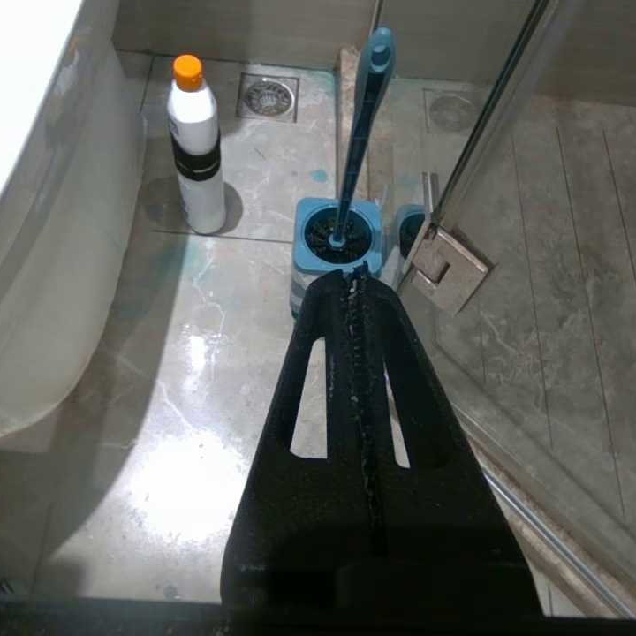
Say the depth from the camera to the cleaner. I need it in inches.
26.8 inches.
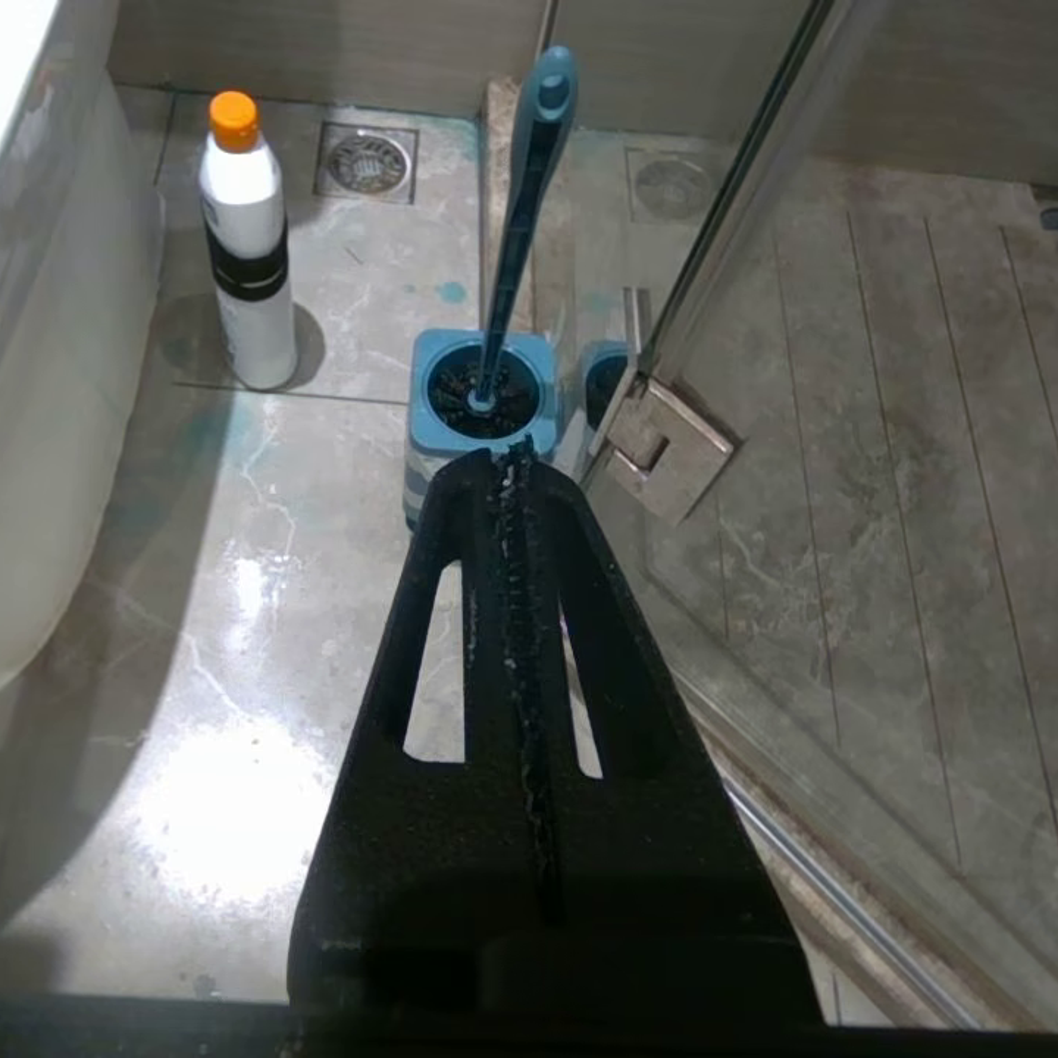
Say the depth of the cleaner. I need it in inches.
26.8 inches.
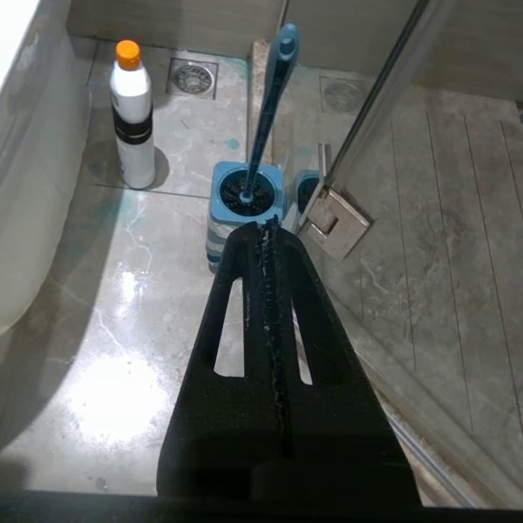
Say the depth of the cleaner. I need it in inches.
26.8 inches.
